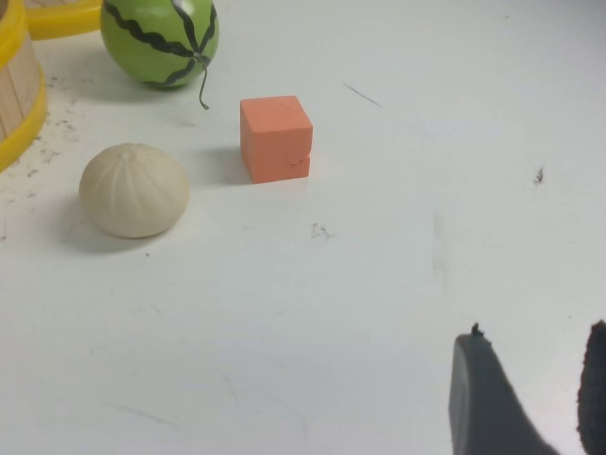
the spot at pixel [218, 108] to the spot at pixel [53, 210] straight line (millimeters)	126
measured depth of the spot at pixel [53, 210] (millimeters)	299
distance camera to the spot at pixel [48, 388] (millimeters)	223
